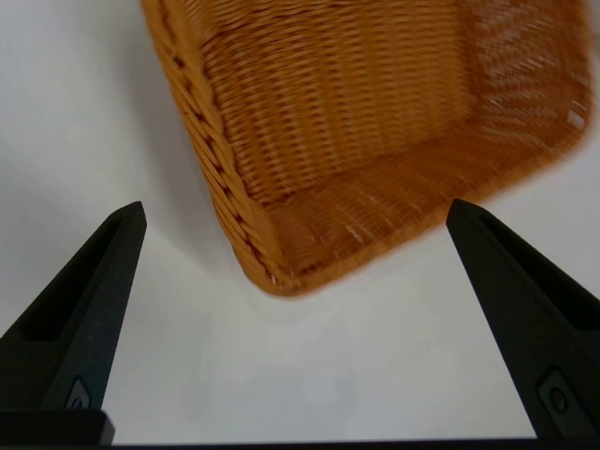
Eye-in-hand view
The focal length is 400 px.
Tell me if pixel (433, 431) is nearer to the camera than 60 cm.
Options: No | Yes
Yes
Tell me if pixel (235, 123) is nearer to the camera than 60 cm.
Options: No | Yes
Yes
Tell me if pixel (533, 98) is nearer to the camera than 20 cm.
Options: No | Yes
No
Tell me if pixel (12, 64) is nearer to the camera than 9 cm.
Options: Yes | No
No
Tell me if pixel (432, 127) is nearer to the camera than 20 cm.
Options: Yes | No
No
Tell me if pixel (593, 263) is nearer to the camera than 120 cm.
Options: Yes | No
Yes
